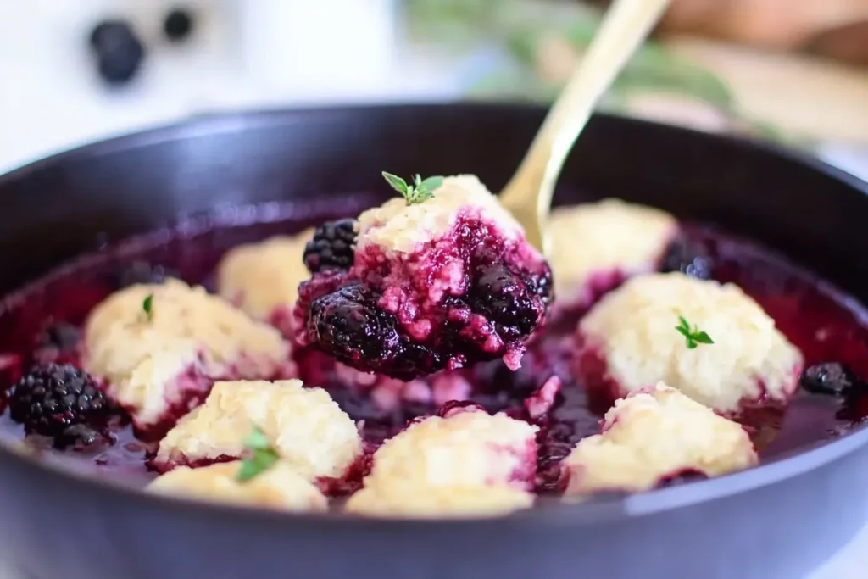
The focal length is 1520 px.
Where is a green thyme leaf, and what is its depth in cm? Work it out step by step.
Location: (257, 456)
Endpoints: (244, 481), (264, 432)
Apparent size = sqrt((264 - 244)^2 + (481 - 432)^2) = 53 px
True size ≈ 1.1 cm
Distance from the camera = focal length * true size / apparent size = 1520 * 1.1 / 53 = 31.5 cm
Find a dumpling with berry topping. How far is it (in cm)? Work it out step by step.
Location: (429, 285)
Endpoints: (298, 328), (538, 252)
Apparent size = sqrt((538 - 298)^2 + (328 - 252)^2) = 252 px
True size ≈ 6.0 cm
Distance from the camera = focal length * true size / apparent size = 1520 * 6.0 / 252 = 36.2 cm
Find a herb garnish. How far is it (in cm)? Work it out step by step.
Location: (414, 187)
Endpoints: (383, 177), (442, 184)
Apparent size = sqrt((442 - 383)^2 + (184 - 177)^2) = 59 px
True size ≈ 1.4 cm
Distance from the camera = focal length * true size / apparent size = 1520 * 1.4 / 59 = 36.1 cm
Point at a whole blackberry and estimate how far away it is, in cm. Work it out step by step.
Location: (368, 336)
Endpoints: (311, 304), (432, 372)
Apparent size = sqrt((432 - 311)^2 + (372 - 304)^2) = 139 px
True size ≈ 3.3 cm
Distance from the camera = focal length * true size / apparent size = 1520 * 3.3 / 139 = 36.1 cm
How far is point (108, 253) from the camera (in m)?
0.458
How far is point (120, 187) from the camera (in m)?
0.458
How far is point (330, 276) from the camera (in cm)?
37.6
